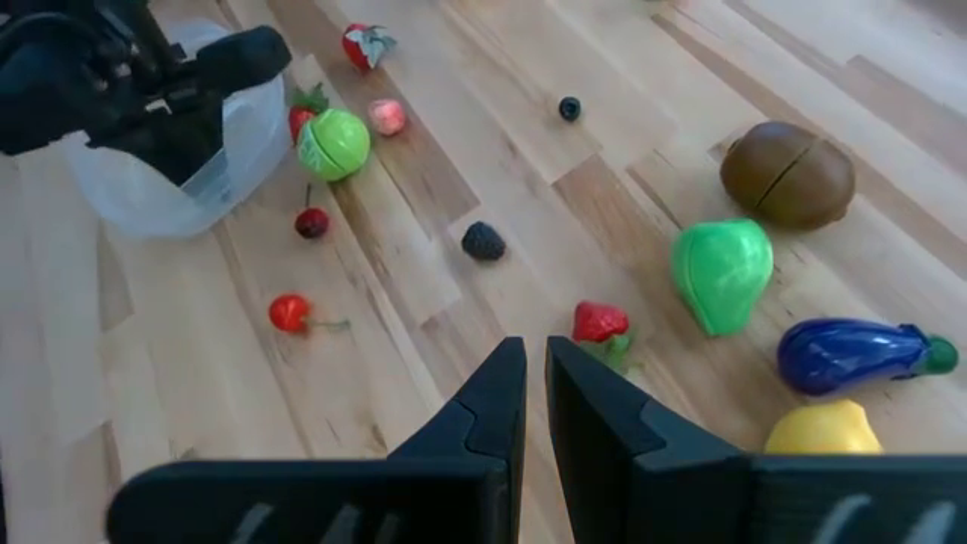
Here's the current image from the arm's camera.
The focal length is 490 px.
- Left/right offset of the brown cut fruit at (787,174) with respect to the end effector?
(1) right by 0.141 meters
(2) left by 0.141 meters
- 1
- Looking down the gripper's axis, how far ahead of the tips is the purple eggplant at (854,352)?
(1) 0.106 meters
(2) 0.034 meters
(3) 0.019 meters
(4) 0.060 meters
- 1
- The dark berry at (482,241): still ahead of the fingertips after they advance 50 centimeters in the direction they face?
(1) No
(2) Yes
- 1
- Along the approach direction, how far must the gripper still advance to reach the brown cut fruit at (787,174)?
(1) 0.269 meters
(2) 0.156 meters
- 2
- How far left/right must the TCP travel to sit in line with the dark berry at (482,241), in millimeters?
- left by 17 millimeters
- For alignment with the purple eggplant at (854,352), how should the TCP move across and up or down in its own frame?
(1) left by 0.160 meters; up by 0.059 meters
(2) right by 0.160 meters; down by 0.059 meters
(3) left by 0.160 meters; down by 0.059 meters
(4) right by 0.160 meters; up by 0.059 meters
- 2
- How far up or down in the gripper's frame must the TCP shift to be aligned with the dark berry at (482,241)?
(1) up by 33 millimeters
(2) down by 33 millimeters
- 2
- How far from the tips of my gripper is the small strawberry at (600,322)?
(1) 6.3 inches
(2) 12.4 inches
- 1
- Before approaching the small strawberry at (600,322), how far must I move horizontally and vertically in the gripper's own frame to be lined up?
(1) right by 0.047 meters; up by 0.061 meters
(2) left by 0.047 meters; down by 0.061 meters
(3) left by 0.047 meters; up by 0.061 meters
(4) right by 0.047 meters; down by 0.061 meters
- 4
